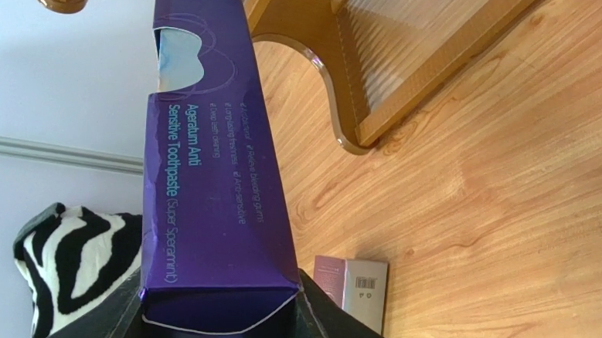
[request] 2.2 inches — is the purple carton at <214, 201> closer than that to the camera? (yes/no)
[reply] no
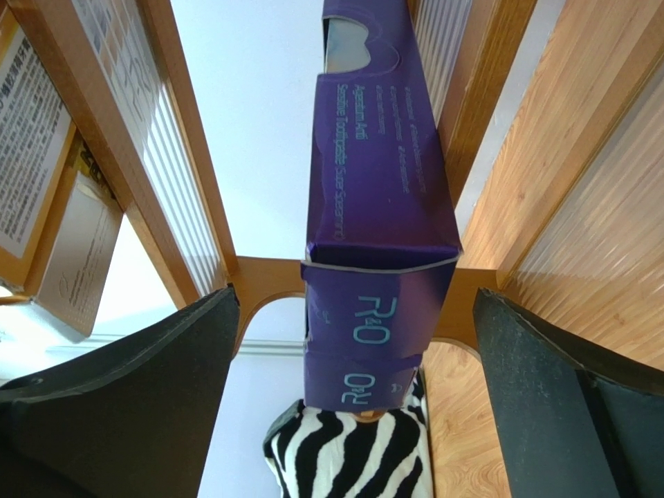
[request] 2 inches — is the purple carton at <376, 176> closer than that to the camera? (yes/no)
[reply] no
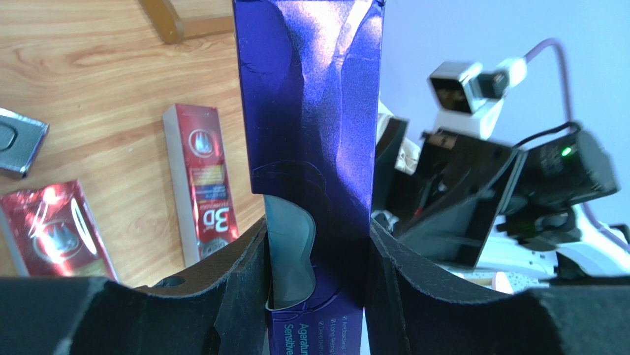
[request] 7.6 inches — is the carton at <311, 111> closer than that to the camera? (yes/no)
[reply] yes
